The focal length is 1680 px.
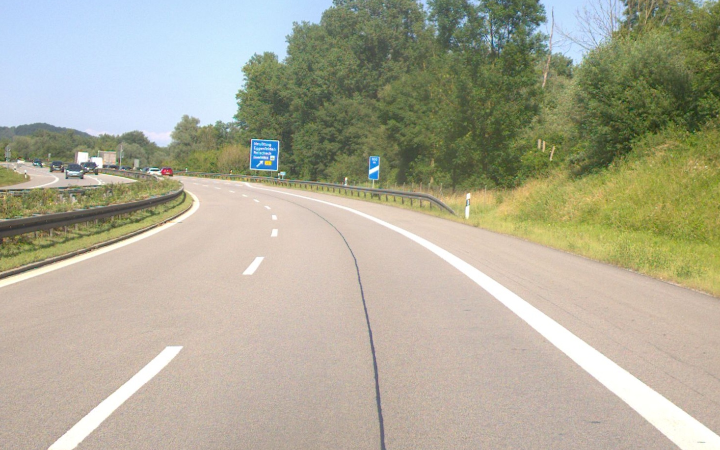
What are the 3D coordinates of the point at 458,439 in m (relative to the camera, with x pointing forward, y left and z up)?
(9.83, -0.57, -1.24)

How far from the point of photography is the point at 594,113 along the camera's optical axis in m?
64.5

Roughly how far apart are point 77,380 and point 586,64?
5217 centimetres

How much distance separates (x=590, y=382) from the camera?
1251cm

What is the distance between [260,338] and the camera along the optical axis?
1599 cm

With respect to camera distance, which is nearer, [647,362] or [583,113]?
[647,362]

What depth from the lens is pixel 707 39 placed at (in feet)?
184

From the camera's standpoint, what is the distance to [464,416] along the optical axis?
1071 centimetres

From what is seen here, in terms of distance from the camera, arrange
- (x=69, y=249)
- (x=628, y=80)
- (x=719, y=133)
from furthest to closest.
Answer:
1. (x=628, y=80)
2. (x=719, y=133)
3. (x=69, y=249)

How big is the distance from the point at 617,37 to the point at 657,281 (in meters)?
39.7

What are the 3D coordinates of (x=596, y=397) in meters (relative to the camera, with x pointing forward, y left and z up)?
(11.63, -1.64, -1.19)

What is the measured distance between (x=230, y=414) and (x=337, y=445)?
144cm

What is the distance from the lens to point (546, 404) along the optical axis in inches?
445

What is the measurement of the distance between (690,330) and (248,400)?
6.35m

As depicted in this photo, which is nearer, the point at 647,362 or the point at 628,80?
the point at 647,362

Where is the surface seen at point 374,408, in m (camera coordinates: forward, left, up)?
(11.07, -0.09, -1.20)

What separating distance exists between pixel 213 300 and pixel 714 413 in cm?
1076

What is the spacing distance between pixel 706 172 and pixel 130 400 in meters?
38.5

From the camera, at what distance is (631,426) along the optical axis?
33.6ft

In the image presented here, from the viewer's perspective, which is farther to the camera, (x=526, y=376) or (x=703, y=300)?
(x=703, y=300)

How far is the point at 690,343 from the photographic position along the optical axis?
50.3 feet

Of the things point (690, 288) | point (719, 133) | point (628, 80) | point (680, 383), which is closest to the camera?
point (680, 383)

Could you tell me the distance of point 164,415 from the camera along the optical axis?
10.9m
